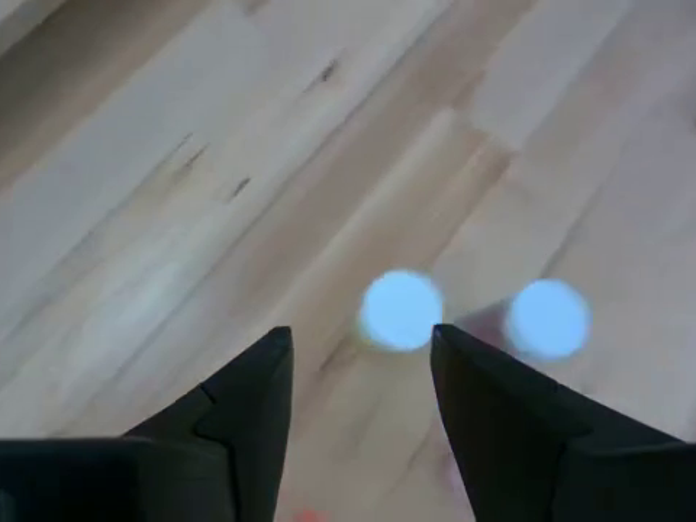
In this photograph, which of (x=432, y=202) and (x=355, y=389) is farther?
(x=432, y=202)

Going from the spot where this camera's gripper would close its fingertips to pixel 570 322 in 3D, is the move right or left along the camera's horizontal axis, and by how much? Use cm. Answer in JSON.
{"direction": "right", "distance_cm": 7.0}

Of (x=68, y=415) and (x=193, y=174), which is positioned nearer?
(x=68, y=415)

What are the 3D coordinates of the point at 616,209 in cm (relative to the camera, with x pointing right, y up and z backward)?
(13.6, 2.6, -24.6)

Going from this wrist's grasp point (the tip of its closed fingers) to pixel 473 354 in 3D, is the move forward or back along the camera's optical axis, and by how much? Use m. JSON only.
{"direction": "back", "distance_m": 0.021}

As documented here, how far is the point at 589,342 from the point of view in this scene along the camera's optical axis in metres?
0.23

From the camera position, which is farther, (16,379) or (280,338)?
(16,379)

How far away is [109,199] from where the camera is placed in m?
0.21

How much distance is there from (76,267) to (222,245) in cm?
6.6

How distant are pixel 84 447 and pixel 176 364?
17.5cm

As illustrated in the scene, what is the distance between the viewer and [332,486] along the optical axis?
0.19 m

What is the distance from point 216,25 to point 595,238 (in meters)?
0.22

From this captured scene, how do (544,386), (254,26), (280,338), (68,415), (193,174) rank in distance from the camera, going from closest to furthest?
1. (544,386)
2. (280,338)
3. (68,415)
4. (193,174)
5. (254,26)

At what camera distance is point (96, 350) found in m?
0.19

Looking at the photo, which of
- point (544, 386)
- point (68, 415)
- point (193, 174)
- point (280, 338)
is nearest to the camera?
point (544, 386)

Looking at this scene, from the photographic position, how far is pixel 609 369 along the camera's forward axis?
22.4 cm

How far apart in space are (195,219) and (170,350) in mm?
60

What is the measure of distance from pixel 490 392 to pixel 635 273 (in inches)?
7.88

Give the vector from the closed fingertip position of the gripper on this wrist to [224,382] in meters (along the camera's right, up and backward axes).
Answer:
(-0.023, 0.001, 0.036)

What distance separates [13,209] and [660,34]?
1.169 ft

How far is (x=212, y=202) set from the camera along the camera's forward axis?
0.716 feet

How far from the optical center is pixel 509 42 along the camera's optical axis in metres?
0.26

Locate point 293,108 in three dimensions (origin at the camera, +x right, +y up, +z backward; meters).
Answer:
(-0.028, 0.077, -0.236)

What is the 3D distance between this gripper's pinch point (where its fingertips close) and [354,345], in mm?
102

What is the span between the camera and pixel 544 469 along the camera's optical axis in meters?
0.06

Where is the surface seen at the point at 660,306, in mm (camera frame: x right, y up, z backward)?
(151, -22, -236)

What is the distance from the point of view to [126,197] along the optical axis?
0.21 meters
